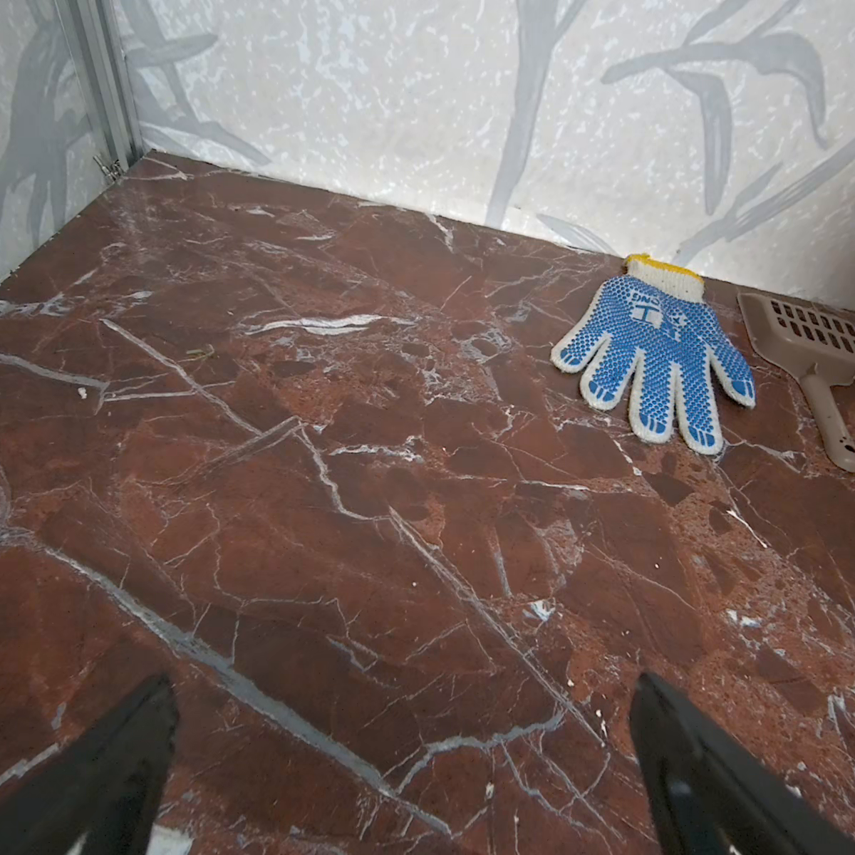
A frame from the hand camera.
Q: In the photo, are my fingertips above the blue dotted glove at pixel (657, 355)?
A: No.
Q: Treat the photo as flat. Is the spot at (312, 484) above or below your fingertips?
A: The spot at (312, 484) appears above the fingertips in the photo.
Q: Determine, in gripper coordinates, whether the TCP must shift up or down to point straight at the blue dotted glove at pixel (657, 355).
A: It's down in the gripper's frame.
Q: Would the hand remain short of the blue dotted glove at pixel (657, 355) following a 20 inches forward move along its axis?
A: no
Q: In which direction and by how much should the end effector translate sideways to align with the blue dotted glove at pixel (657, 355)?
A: Should be 8.1 inches to the right.
